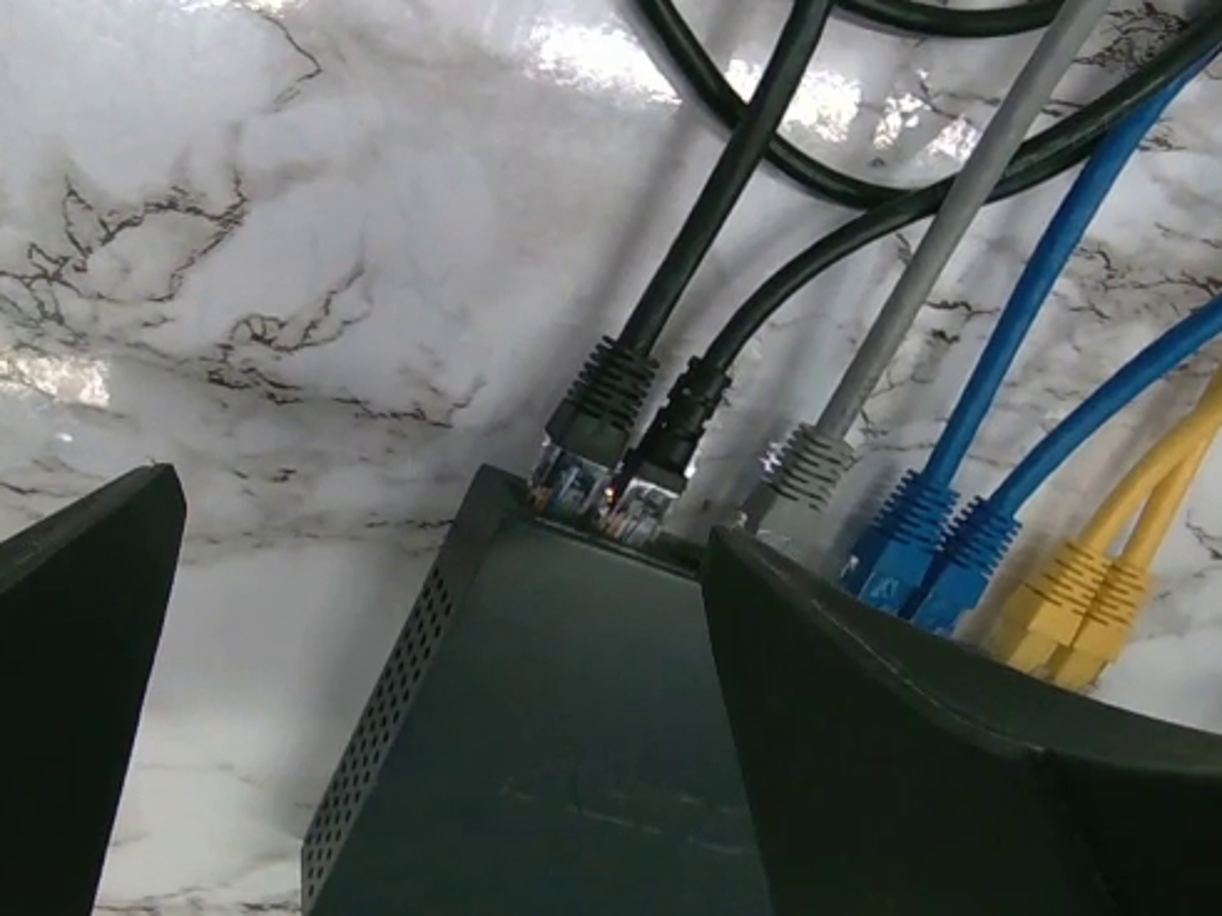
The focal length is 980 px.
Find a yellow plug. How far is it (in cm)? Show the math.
Pixel: (1046, 611)
Edge pixels: (1019, 588), (1081, 625)
Size in the image = sqrt((1081 - 1019)^2 + (625 - 588)^2) = 72 px
Actual size ≈ 1.5 cm
Distance from the camera = focal length * actual size / size in the image = 980 * 1.5 / 72 = 20.4 cm
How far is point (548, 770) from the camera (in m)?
0.193
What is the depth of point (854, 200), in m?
0.188
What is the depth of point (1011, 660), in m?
0.215
